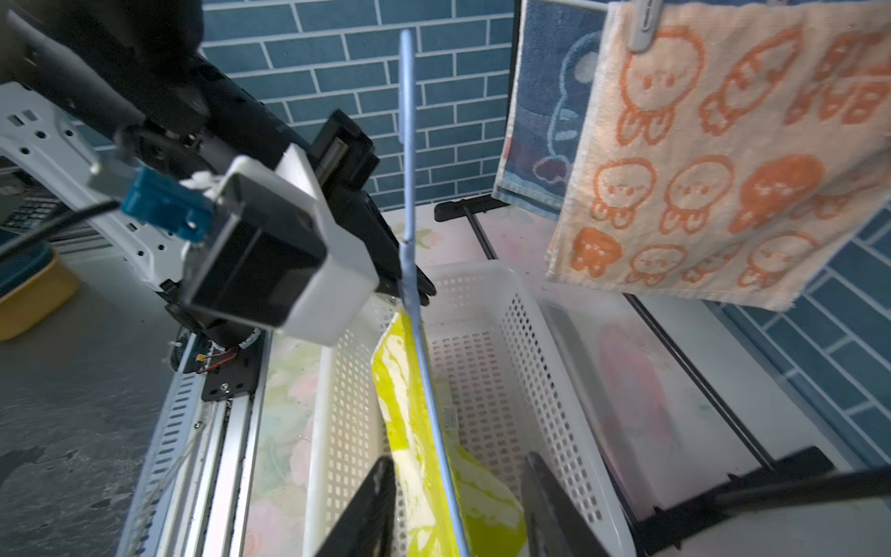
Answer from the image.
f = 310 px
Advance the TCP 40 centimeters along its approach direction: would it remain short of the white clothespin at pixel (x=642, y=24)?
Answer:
No
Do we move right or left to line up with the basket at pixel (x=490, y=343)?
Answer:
right
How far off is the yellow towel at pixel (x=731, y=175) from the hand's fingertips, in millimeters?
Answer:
306
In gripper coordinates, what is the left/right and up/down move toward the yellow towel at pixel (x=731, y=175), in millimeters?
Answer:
224 right / 52 up
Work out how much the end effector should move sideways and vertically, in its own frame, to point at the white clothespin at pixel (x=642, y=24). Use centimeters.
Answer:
11.2 right / 13.6 up
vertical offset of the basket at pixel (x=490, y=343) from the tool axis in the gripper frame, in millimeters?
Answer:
194 down
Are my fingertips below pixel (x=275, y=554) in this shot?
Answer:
No
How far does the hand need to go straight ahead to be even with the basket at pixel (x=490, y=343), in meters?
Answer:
0.329
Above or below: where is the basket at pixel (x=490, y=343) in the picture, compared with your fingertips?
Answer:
Above
